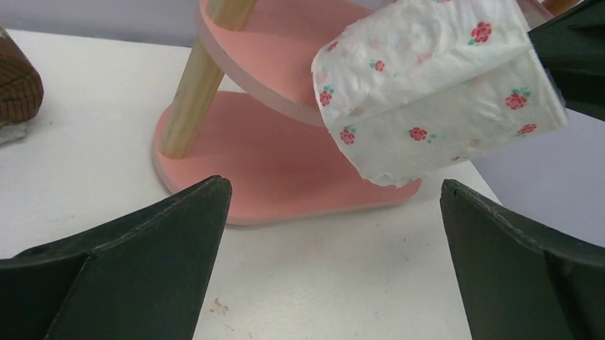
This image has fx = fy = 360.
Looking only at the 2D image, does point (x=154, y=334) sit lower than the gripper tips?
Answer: Yes.
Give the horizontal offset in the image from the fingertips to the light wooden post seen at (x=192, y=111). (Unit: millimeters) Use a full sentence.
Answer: Centering the tool tip on the light wooden post seen at (x=192, y=111) calls for a sideways translation of 130 millimetres left.
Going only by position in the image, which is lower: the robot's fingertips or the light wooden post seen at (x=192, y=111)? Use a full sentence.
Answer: The robot's fingertips are lower in the image.
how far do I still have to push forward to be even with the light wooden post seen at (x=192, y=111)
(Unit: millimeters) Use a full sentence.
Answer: Only counting the approach direction, the light wooden post seen at (x=192, y=111) is forward of the fingertip plane by 137 millimetres.
